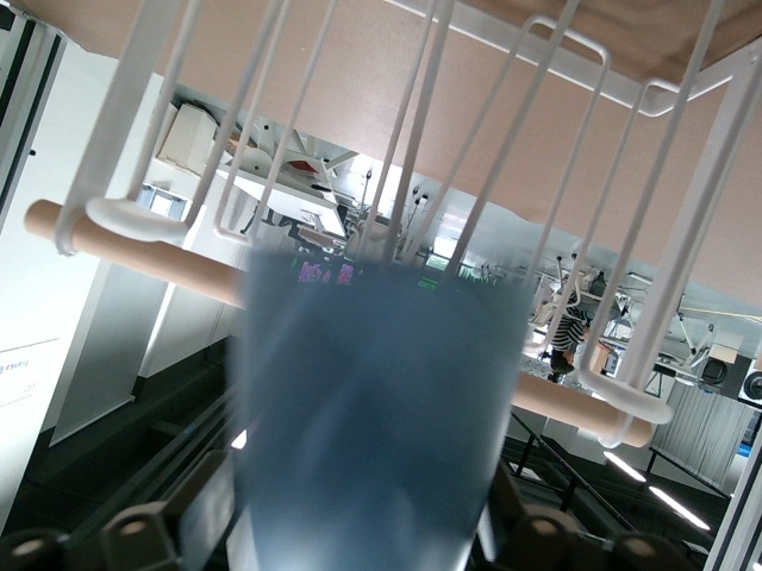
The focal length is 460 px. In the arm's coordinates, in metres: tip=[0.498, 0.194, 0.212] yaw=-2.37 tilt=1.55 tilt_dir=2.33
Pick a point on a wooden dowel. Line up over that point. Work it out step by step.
Wooden dowel: at (144, 252)
Where the gripper would land: above the image
Error right in the image ≈ -0.097 m
Error up in the image ≈ -0.005 m
Image right, in the arm's axes = (cos(yaw), sin(yaw)) = (cos(-2.37), sin(-2.37)) = (-0.717, -0.697)
Image up, in the arm's axes = (-sin(yaw), cos(yaw)) = (0.697, -0.717)
Move = error right × image right + error up × image up = -0.097 × (-0.717, -0.697) + (-0.005) × (0.697, -0.717) = (0.066, 0.071) m
Goal = tip + move = (0.498, 0.194) + (0.066, 0.071) = (0.564, 0.265) m
Distance to move = √(0.066² + 0.071²) = 0.097 m
Lined up already (within 0.02 m)? 0.097 ≥ 0.02, so no
